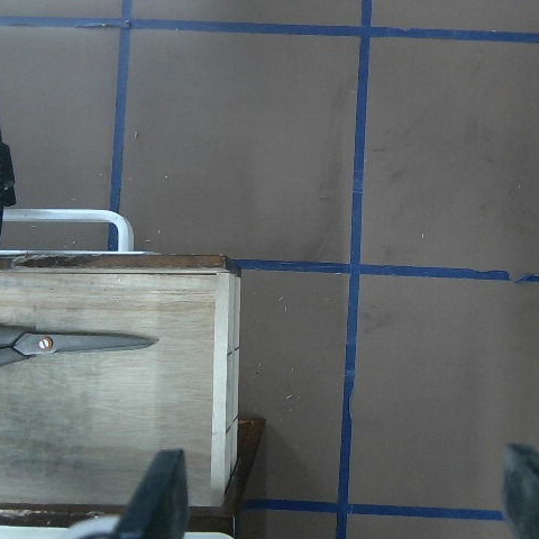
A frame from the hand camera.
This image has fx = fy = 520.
wrist cam says up or down from the gripper's centerline for the white bar handle? Answer: Up.
In this picture, the white bar handle is left of the gripper or right? Answer: Left.
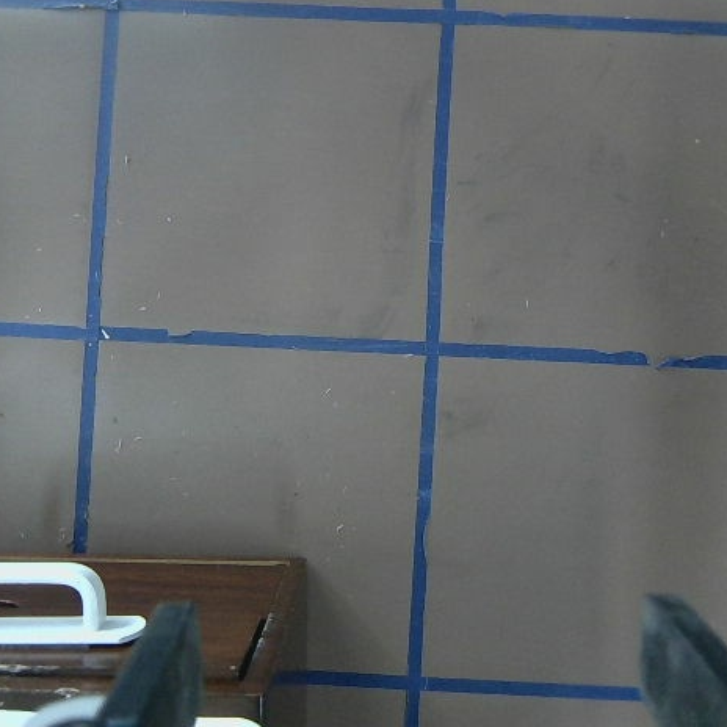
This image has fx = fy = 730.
wrist cam says up or down from the gripper's centerline for the white handle located at (97,629)? Answer: Down.
In this picture, the white handle located at (97,629) is left of the gripper or right? Answer: Left.
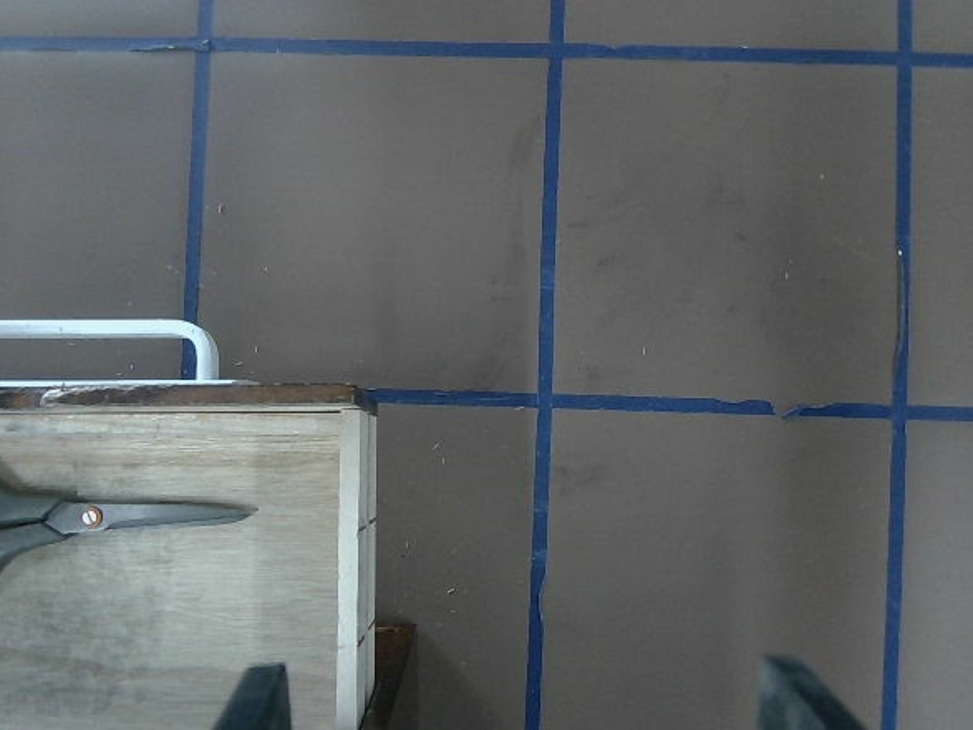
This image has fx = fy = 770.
wrist cam says up or down from the gripper's centerline for the white bar handle? Answer: Up.
In this picture, the white bar handle is left of the gripper or right? Answer: Left.
